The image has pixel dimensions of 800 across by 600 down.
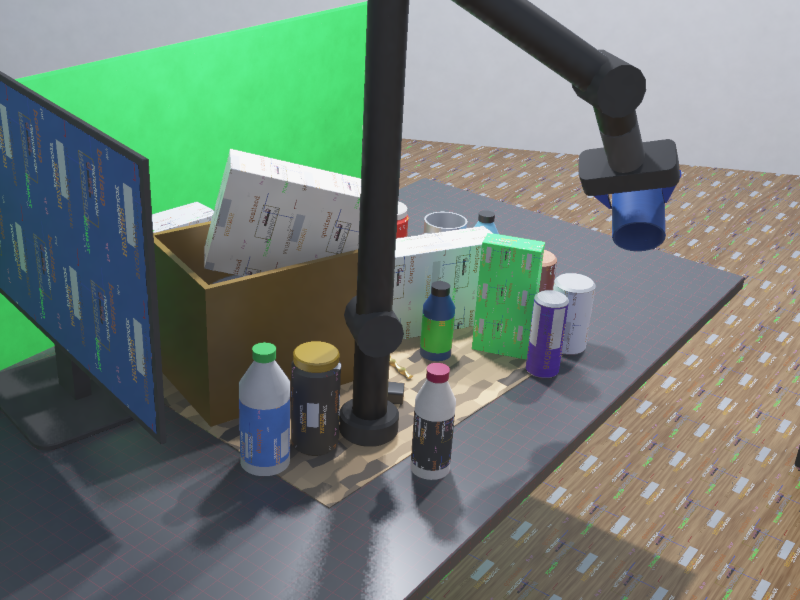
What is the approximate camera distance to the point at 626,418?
2669 mm

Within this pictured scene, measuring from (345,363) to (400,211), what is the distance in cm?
46.8

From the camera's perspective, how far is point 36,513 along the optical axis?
1.290 m

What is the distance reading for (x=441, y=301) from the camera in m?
1.623

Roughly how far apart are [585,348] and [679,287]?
1.115ft

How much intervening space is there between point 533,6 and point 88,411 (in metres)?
0.827

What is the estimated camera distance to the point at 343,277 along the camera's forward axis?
1.498 m

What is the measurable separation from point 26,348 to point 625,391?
1.025 metres

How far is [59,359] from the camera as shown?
4.927ft

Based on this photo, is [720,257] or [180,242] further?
[720,257]

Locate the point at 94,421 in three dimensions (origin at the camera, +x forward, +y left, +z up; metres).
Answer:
(1.453, 0.429, -0.171)

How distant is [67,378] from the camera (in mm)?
1498

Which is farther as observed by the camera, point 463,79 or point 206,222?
point 463,79

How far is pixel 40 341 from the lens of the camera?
6.001 ft

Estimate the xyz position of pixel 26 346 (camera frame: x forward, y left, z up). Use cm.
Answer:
(180.7, 65.3, -8.1)

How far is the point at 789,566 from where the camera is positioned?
2.199 metres

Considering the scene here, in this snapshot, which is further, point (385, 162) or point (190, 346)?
point (190, 346)
